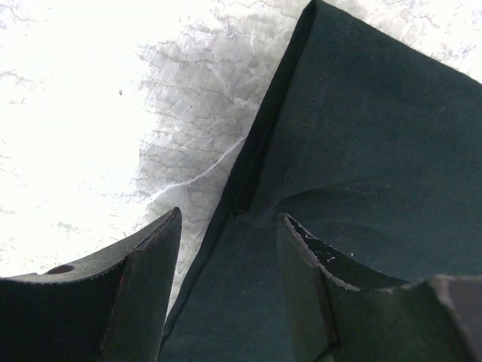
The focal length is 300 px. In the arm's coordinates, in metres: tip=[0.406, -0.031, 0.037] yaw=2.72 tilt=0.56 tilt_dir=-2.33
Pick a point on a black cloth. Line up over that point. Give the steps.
Black cloth: at (362, 147)
Spot straight below the gripper: (221, 199)
Offset right in the picture ≈ 0.080 m
Offset up in the picture ≈ 0.029 m
Picture right, in the arm's axes = (cos(yaw), sin(yaw)) = (cos(2.72), sin(2.72)) = (-0.912, 0.409)
Picture up, in the arm's axes = (-sin(yaw), cos(yaw)) = (-0.409, -0.912)
Move = offset right · picture right + offset up · picture up = 0.080 · (-0.912, 0.409) + 0.029 · (-0.409, -0.912) = (-0.085, 0.006) m
Goal = tip + move = (0.406, -0.031) + (-0.085, 0.006) = (0.321, -0.025) m
Length of the move = √((-0.085)² + 0.006²) = 0.085 m
Already lined up (within 0.02 m)? 0.085 ≥ 0.02, so no
